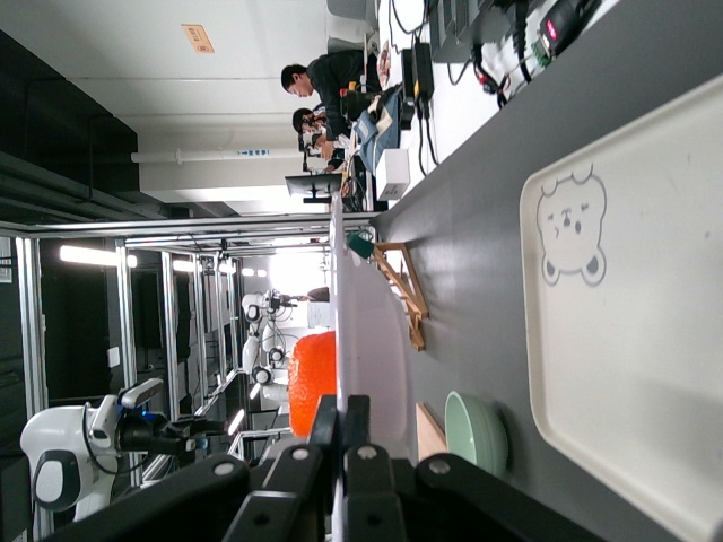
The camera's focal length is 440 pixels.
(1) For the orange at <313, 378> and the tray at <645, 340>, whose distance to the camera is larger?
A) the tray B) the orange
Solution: A) the tray
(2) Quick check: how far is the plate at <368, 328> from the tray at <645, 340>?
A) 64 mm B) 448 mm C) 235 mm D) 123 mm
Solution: C) 235 mm
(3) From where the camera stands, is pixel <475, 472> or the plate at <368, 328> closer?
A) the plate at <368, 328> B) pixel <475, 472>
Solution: B) pixel <475, 472>
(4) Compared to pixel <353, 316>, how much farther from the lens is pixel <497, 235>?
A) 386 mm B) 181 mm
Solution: A) 386 mm
